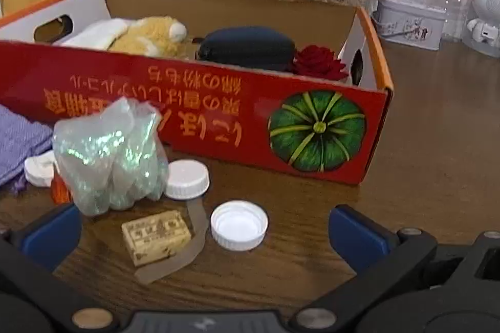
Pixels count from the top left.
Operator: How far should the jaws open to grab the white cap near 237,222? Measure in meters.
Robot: 0.030 meters.
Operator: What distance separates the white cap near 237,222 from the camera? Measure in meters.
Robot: 0.195 meters.
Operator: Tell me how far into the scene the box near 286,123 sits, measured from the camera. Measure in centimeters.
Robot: 22.3 centimeters.
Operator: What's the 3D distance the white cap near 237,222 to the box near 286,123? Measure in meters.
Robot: 0.067 meters.
